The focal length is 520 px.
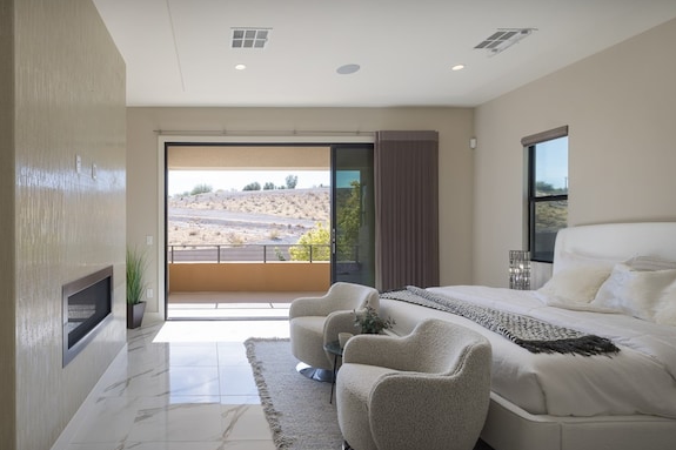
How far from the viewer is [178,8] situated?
360 cm

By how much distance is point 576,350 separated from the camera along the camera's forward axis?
7.86ft

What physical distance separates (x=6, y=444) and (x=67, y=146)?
1.59 metres

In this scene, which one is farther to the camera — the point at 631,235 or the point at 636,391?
the point at 631,235

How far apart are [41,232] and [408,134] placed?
4.90 meters

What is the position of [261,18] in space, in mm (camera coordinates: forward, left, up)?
(3749, 547, 1486)

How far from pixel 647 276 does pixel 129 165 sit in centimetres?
584

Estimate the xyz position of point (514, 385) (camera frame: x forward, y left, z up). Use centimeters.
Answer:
(240, -83, -75)

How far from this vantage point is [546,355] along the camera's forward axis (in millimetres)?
2367

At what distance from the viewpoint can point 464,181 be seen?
22.5ft

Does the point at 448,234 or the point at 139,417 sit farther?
the point at 448,234

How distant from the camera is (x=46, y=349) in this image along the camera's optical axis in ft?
8.51

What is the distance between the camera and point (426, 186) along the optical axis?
670 cm

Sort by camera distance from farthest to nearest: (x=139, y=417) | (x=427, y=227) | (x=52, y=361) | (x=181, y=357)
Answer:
1. (x=427, y=227)
2. (x=181, y=357)
3. (x=139, y=417)
4. (x=52, y=361)

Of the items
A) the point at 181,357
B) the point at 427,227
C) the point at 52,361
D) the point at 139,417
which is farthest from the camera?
the point at 427,227

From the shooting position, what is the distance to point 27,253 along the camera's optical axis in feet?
7.71

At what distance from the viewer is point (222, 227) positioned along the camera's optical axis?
1321 centimetres

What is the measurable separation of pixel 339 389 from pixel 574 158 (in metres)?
3.42

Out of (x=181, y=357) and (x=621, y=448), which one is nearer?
(x=621, y=448)

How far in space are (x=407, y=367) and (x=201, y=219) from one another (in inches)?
428

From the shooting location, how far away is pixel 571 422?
224 centimetres

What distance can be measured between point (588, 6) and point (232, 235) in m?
10.8

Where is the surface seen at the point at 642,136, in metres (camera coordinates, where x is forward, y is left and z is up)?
(4.01, -2.39, 0.69)
